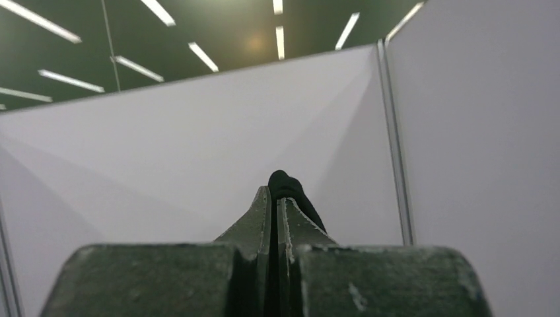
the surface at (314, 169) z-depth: 0.808 metres
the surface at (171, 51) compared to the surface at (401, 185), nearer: The surface at (401, 185)
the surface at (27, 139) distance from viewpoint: 0.846 metres
